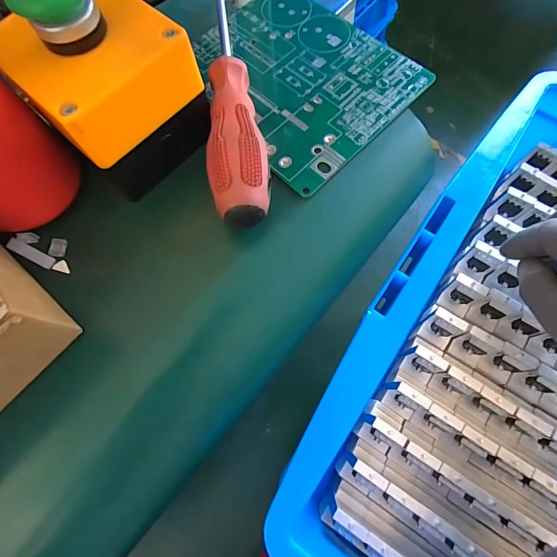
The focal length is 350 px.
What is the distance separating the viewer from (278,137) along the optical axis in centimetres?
21.6

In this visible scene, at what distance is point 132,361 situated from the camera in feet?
0.65

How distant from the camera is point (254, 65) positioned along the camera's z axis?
23.5 centimetres

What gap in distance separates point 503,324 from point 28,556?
1.157 feet

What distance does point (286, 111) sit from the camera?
8.71 inches

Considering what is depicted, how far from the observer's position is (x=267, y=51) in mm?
240

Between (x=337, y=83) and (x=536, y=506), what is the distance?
332 millimetres

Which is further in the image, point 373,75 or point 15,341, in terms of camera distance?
point 373,75

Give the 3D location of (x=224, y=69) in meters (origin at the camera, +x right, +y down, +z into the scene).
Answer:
(-0.031, -0.121, 0.204)

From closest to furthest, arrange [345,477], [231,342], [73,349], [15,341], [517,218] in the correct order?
[15,341], [73,349], [231,342], [345,477], [517,218]

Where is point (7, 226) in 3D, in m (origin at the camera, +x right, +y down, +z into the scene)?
(-0.146, -0.028, 0.196)

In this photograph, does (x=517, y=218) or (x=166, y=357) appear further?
(x=517, y=218)

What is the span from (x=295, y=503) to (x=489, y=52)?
1.66m

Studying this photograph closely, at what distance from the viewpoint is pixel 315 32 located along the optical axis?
0.24 metres

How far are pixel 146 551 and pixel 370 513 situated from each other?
0.94m

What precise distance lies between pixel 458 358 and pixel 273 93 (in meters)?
0.25

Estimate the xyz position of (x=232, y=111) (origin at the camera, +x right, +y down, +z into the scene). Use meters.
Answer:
(-0.024, -0.089, 0.189)

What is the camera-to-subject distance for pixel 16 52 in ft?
0.55

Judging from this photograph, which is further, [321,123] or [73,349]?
[321,123]

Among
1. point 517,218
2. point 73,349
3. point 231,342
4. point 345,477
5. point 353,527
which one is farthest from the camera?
point 517,218

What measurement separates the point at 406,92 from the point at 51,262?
0.23 meters

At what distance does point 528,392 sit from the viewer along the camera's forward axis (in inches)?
11.01

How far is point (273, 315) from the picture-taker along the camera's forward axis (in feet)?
0.70
